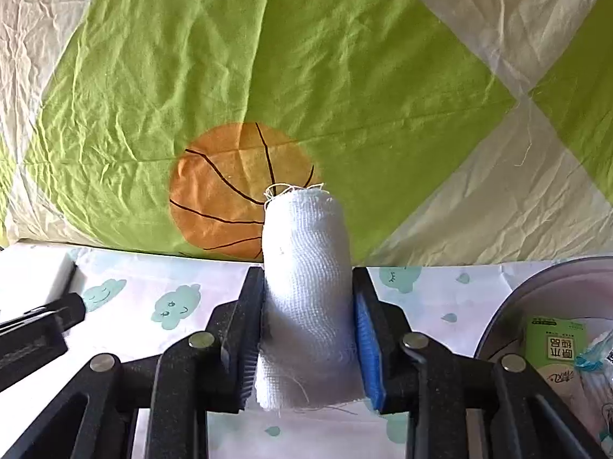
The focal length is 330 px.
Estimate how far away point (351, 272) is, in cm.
11.2
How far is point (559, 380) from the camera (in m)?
0.12
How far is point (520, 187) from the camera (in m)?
0.27
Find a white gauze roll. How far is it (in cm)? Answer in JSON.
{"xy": [308, 361], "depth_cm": 9.2}
